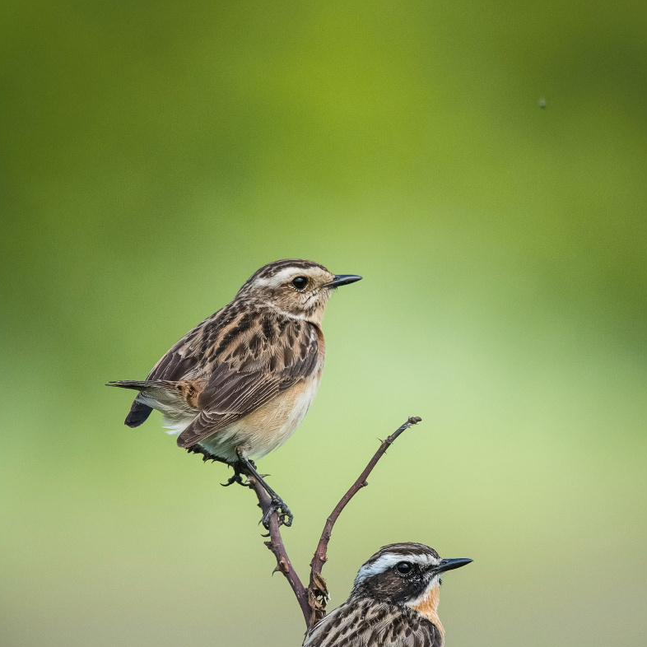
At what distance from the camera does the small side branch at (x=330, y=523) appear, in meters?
0.669
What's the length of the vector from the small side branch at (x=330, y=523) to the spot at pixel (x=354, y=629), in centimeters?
19.6
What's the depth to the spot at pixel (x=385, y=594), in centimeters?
90.4
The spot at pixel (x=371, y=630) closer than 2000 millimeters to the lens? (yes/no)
Yes
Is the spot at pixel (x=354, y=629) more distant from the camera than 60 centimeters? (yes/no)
Yes
